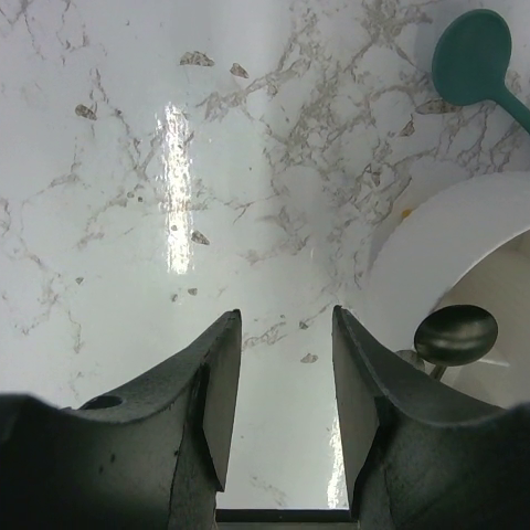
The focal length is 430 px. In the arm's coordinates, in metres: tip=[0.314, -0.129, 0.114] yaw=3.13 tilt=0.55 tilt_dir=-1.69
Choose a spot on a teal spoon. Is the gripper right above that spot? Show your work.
Teal spoon: pixel (474, 49)
Spot straight below the gripper: (275, 239)
Offset right in the picture: about 0.096 m
Offset up in the picture: about 0.097 m
Picture right, in the arm's axes = (cos(yaw), sin(yaw)) = (cos(3.13), sin(3.13)) = (-1.000, 0.012)
Picture up, in the arm's axes = (-sin(yaw), cos(yaw)) = (-0.012, -1.000)
Move = offset right * picture right + offset up * picture up = 0.096 * (-1.000, 0.012) + 0.097 * (-0.012, -1.000) = (-0.097, -0.096) m
Goal = tip + move = (0.314, -0.129) + (-0.097, -0.096) = (0.217, -0.225) m
Length of the move = sqrt((-0.097)^2 + (-0.096)^2) = 0.136 m
Lined up (within 0.02 m)? 0.136 >= 0.02, so no
